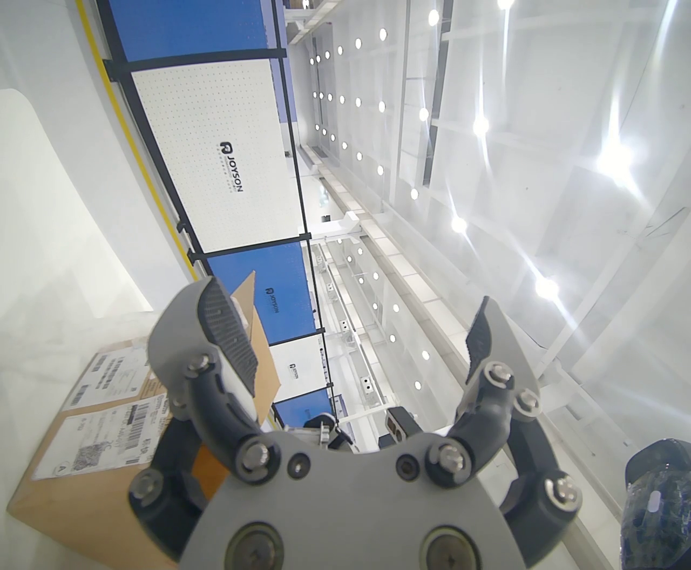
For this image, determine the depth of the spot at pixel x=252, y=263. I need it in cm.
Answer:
273 cm
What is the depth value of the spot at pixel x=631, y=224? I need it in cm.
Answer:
291 cm
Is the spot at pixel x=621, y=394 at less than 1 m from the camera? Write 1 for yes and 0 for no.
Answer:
0
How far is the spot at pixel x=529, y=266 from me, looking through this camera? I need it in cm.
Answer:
449 cm
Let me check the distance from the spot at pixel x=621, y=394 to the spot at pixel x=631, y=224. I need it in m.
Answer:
2.28 m
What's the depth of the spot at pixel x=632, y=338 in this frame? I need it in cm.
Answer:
301 cm
